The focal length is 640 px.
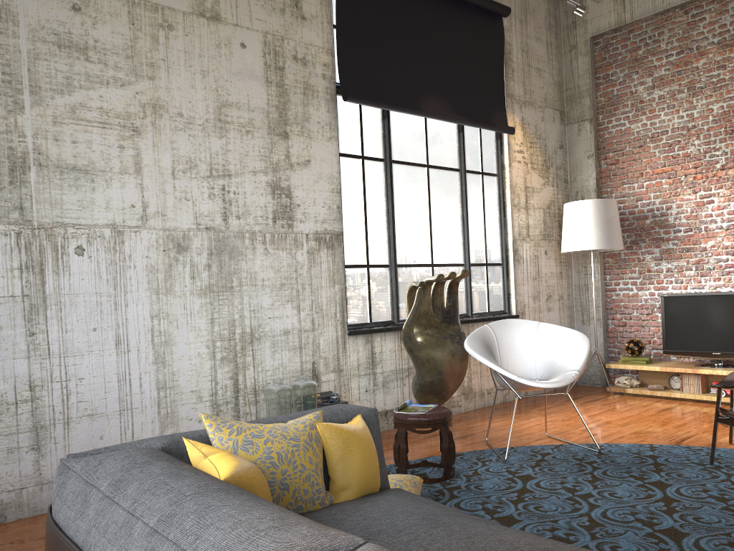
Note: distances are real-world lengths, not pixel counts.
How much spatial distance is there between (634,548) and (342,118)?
14.1 ft

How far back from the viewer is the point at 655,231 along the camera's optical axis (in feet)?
24.5

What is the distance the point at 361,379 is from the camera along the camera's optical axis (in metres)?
5.85

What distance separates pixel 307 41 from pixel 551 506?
13.9ft

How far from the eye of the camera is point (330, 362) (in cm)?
562

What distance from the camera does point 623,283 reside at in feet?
25.5

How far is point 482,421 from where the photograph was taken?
6.24m

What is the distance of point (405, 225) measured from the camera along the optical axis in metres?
6.41

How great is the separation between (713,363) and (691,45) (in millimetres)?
3539

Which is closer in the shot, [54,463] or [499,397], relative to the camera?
[54,463]

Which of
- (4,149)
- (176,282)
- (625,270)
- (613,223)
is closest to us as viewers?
(4,149)

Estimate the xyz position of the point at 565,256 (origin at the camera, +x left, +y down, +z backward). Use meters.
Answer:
(-2.52, -0.50, -8.08)

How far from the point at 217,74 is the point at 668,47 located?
5287 millimetres

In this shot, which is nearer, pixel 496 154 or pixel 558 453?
pixel 558 453

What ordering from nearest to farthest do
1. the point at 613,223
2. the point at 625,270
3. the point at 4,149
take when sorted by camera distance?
the point at 4,149 → the point at 613,223 → the point at 625,270

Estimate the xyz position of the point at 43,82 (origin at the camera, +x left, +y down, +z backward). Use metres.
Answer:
(2.12, -1.39, -4.16)

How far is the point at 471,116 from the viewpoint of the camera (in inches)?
272

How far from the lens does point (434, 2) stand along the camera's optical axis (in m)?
6.57

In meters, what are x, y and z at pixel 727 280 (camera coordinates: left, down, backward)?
(-3.91, -0.17, -6.90)

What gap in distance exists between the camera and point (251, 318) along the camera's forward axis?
5.12 meters

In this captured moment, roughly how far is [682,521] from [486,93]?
5069 mm

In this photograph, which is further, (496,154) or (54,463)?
(496,154)

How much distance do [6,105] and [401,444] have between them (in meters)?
3.38
